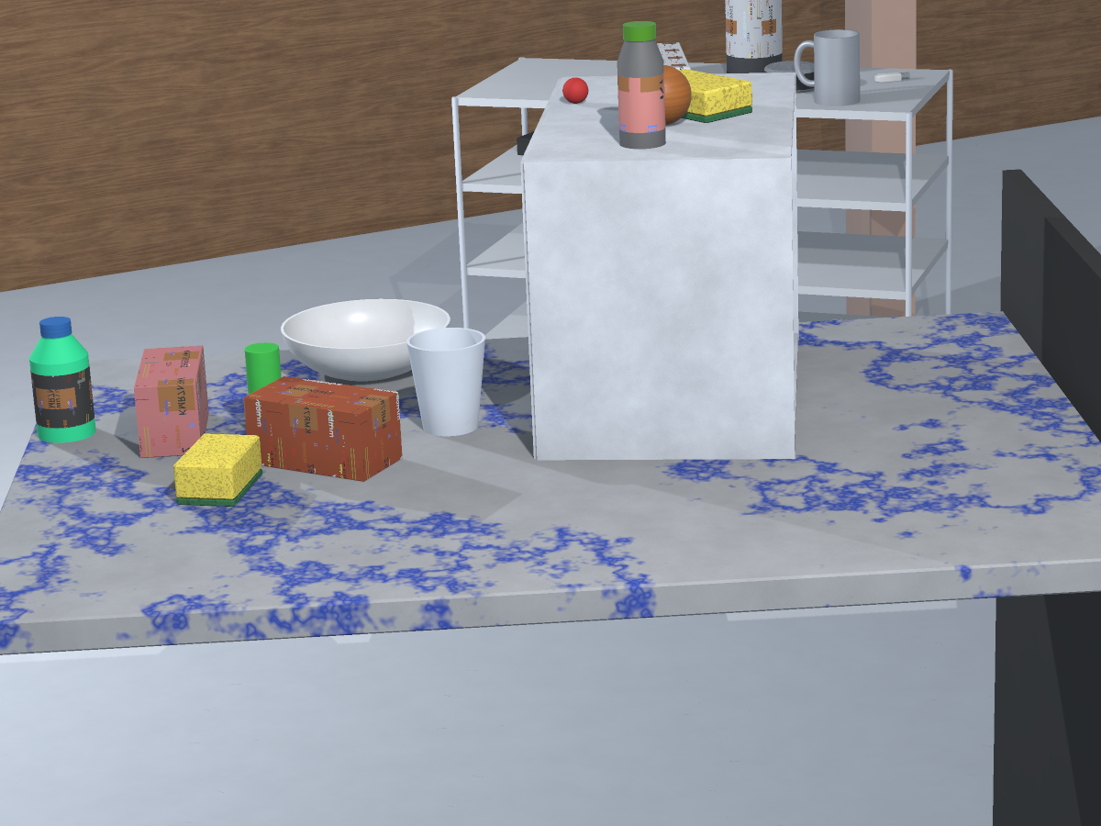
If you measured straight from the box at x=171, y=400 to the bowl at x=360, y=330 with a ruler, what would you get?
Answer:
Approx. 1.2 feet
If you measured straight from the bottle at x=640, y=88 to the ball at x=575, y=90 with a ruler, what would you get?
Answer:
Approx. 0.7 feet
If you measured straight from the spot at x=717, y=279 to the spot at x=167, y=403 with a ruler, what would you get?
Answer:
Approx. 1.8 feet
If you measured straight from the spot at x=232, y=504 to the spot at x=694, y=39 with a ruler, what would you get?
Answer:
Approx. 13.5 feet
